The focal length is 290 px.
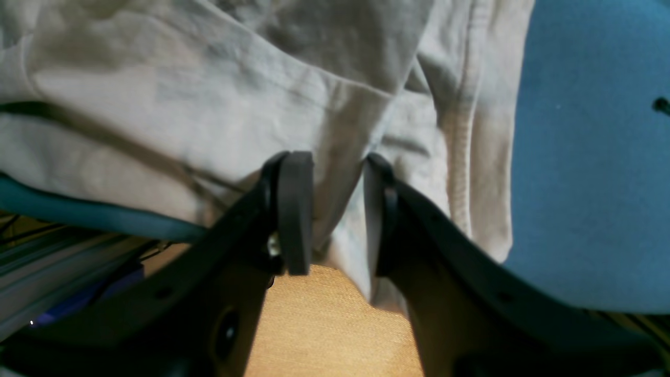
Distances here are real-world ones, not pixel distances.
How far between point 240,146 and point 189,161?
0.02 m

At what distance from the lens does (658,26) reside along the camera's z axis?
0.13m

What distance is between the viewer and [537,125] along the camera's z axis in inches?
5.71

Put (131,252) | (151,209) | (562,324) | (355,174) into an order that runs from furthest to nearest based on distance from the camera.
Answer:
(131,252)
(151,209)
(355,174)
(562,324)

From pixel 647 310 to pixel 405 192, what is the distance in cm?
18.1

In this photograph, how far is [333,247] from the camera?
121mm

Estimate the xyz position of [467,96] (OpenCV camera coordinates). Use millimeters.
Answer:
(61, -43, 132)

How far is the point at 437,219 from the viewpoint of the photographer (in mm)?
79

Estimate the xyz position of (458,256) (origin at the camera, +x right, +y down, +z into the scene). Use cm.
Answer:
(2.8, 1.5, 6.5)

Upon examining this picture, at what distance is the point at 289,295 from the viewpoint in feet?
3.47

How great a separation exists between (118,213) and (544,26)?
25.4cm

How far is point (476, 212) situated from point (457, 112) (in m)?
0.05

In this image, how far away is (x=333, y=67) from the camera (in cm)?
11.8

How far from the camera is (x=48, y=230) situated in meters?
0.35

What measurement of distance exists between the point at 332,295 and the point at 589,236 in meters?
0.97

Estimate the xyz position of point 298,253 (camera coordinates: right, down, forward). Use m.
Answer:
(-0.012, 0.021, 0.094)

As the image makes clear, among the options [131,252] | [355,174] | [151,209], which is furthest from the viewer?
[131,252]

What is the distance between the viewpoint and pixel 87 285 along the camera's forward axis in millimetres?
349

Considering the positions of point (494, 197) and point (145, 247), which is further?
point (145, 247)

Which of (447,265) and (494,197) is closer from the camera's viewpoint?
(447,265)

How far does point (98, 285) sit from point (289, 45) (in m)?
0.42

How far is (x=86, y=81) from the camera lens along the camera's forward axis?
0.398 feet

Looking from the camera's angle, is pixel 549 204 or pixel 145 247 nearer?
pixel 549 204
